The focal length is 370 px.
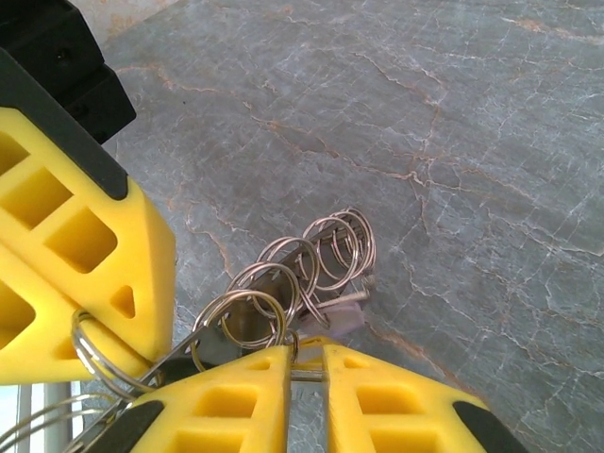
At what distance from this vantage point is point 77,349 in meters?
0.070

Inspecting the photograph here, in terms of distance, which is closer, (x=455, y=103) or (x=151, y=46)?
(x=455, y=103)

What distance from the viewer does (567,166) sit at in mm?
207

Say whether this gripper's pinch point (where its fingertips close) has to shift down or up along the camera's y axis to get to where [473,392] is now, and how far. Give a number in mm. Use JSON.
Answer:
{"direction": "down", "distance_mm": 40}

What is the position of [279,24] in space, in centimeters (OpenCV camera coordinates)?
(-2.7, -20.9, 38.5)

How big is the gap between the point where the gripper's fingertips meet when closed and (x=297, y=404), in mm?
103

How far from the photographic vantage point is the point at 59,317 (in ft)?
0.228

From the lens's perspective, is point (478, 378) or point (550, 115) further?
point (550, 115)

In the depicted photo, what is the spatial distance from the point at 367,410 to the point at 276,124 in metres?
0.258

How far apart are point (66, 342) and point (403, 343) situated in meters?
0.151

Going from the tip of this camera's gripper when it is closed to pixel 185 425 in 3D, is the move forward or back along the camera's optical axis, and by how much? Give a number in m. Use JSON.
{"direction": "back", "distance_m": 0.035}

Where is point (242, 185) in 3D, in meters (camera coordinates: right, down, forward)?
(-0.047, -0.028, 0.272)

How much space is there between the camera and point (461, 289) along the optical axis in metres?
0.188

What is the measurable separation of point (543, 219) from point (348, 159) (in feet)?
0.402

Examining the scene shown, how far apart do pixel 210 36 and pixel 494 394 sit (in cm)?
42.7

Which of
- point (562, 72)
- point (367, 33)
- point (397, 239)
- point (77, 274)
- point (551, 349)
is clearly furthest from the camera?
point (367, 33)

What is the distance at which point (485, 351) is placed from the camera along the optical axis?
16.9cm

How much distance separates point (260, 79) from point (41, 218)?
11.59 inches

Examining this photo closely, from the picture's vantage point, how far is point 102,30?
1.780 ft

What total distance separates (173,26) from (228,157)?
271 mm

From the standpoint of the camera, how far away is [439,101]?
26.2 centimetres

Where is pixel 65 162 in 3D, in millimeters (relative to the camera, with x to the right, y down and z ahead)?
(-48, -12, 73)

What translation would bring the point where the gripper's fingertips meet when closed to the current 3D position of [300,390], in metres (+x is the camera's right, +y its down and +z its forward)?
(-0.003, 0.048, 0.091)

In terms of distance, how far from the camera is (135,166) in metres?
0.323

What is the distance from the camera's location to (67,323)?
0.070 metres

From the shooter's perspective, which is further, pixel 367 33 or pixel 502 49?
pixel 367 33

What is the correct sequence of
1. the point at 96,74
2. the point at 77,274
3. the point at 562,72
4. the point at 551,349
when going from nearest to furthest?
the point at 77,274, the point at 96,74, the point at 551,349, the point at 562,72
